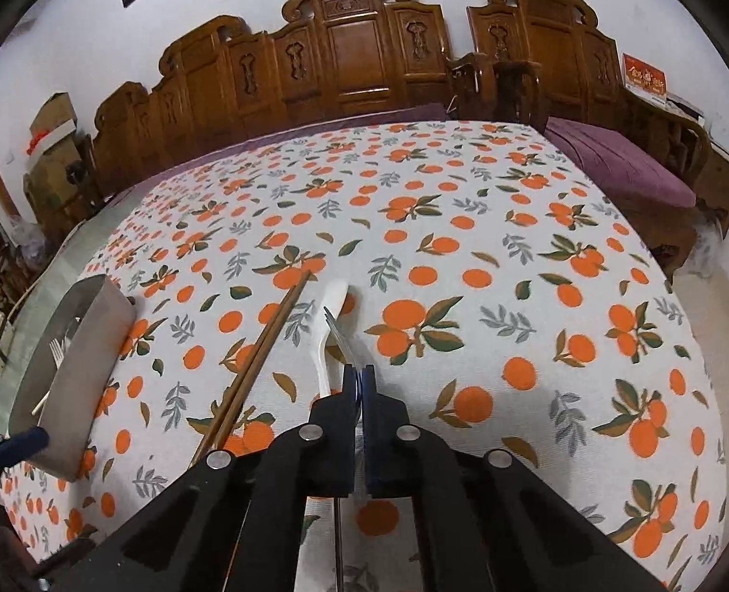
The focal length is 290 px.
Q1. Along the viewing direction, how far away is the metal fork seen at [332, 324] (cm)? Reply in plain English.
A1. The metal fork seen at [332, 324] sits 18 centimeters from the camera.

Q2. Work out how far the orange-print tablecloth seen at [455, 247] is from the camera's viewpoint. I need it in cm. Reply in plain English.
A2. Along the camera's viewing axis, the orange-print tablecloth seen at [455, 247] is 22 centimeters out.

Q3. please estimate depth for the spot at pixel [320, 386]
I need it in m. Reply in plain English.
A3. Measured from the camera, the spot at pixel [320, 386] is 0.16 meters away.

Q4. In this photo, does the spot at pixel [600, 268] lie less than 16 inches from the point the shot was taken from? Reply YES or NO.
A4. YES

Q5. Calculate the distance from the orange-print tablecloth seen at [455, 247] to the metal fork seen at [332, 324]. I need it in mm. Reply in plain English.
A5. Straight-line distance, the orange-print tablecloth seen at [455, 247] to the metal fork seen at [332, 324]: 115 millimeters.

